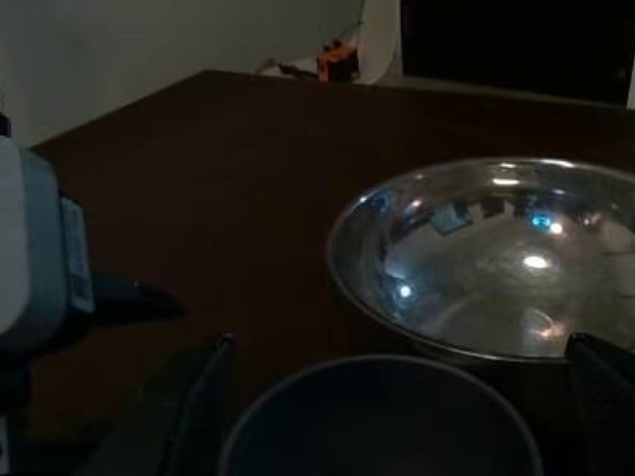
The steel bowl at (x=532, y=254): how much farther than the spot at (x=212, y=431) in cm?
23.1
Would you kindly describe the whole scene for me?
A shiny metal bowl sits on a dark tabletop in a dimly lit room, with a dark round-rimmed object in front of it. Parts of what looks like a gripper show along the edges, and a small orange and black object is visible beyond the table near a pale wall.
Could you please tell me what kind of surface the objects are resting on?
They are resting on a dark brown tabletop.
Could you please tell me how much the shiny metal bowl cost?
Sorry, the photo can't tell me its price.
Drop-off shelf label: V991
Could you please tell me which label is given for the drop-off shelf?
The drop-off shelf label is V991.
